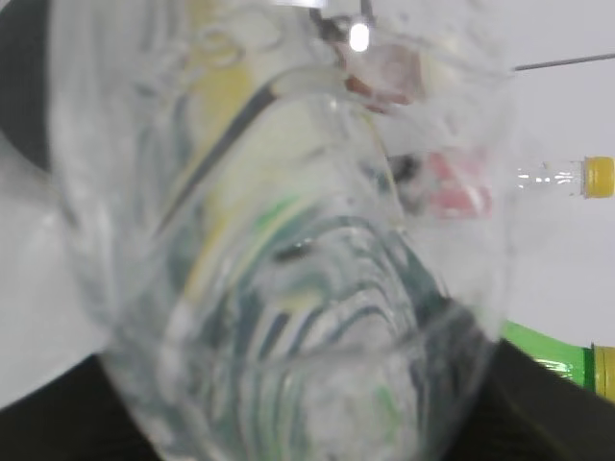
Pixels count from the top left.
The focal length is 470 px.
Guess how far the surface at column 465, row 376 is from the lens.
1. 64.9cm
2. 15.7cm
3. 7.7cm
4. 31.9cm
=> 3
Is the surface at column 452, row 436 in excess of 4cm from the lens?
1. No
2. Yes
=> 2
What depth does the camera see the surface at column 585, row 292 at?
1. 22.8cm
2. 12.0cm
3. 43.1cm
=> 3
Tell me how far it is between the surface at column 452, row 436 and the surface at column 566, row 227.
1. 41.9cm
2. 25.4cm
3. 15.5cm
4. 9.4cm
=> 1
